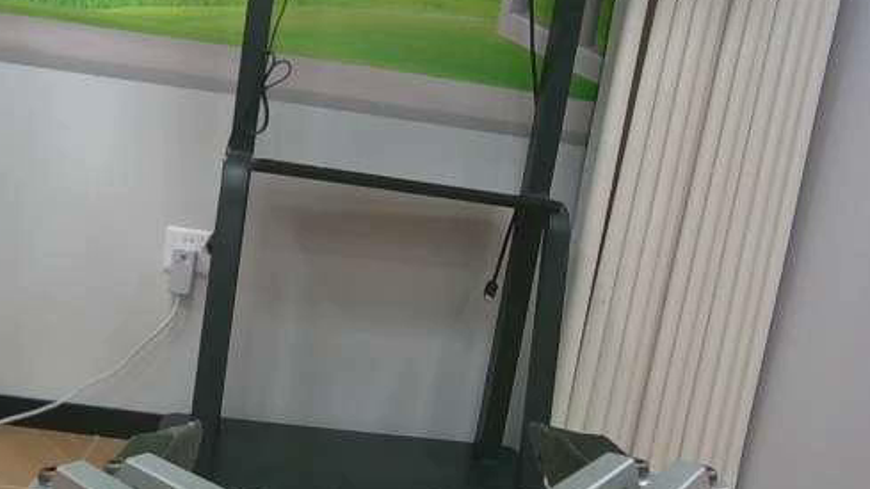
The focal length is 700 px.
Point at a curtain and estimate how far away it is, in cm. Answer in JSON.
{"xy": [698, 185], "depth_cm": 119.4}
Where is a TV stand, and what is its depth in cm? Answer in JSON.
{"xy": [386, 180], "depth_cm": 100.9}
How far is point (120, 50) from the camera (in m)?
1.253
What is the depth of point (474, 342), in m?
1.380
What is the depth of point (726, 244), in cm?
120.9
